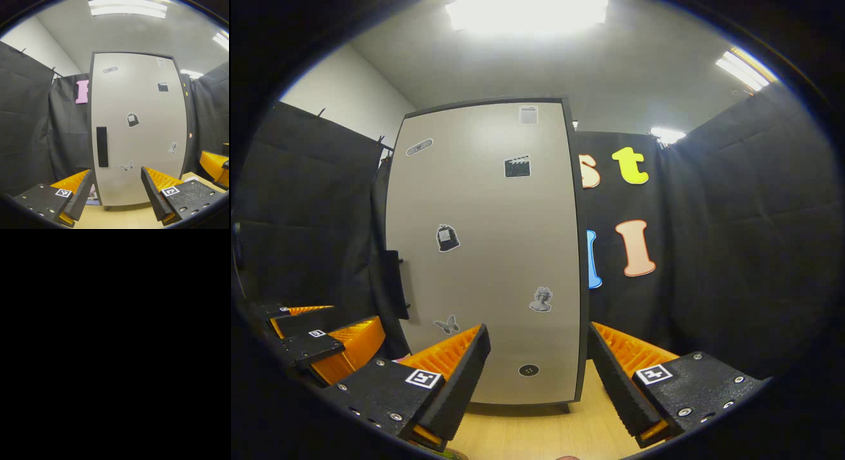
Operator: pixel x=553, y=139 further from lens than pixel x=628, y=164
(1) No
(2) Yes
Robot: (1) No
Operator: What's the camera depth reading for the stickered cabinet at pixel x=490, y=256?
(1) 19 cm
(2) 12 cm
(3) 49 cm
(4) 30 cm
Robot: (4) 30 cm
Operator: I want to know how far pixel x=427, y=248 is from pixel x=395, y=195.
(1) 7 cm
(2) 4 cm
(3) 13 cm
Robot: (3) 13 cm
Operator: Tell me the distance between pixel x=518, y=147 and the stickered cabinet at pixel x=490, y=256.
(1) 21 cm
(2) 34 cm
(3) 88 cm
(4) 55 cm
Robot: (1) 21 cm
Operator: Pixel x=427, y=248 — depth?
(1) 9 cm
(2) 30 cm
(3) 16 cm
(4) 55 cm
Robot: (2) 30 cm
